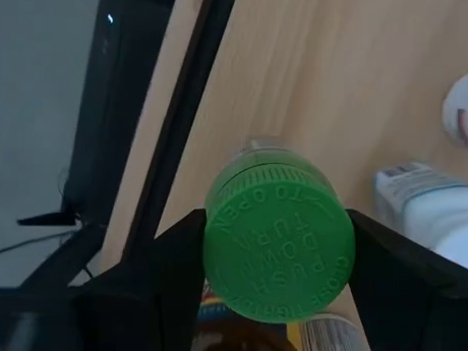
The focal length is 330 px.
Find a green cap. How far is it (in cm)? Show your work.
Location: (279, 244)
Edge pixels: (205, 235), (353, 235)
Size in pixels = 353 - 205 = 148 px
Physical size ≈ 4.1 cm
Depth = focal length × physical size / size in pixels = 330 × 4.1 / 148 = 9.1 cm
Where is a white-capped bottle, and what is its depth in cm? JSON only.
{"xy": [430, 207], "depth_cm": 15.9}
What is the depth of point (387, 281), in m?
0.08
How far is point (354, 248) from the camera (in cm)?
9.2
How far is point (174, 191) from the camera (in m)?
0.23
